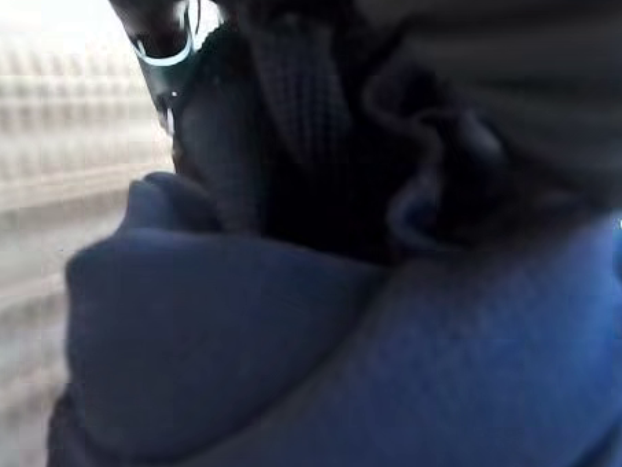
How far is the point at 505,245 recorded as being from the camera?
0.225 feet

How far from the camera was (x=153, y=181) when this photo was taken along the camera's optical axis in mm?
75

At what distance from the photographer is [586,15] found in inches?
2.00

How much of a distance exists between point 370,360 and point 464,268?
2.2 cm

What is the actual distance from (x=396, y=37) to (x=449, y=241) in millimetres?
32

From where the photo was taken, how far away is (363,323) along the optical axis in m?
0.062

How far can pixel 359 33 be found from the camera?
72 millimetres

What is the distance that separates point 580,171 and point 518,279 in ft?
0.057

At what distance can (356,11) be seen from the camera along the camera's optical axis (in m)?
0.069

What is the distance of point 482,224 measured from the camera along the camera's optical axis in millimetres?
71

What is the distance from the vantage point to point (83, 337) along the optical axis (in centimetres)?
6.8

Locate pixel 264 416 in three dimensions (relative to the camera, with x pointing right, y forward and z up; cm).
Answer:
(-0.7, 6.2, -2.7)

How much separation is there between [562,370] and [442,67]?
1.79 inches

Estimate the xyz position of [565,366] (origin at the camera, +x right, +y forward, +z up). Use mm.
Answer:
(35, 63, -19)

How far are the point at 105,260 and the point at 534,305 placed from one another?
0.216 ft

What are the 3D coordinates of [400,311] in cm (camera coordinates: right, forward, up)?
(1.3, 6.4, -1.1)

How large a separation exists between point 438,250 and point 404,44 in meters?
0.031

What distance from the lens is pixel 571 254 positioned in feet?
0.218
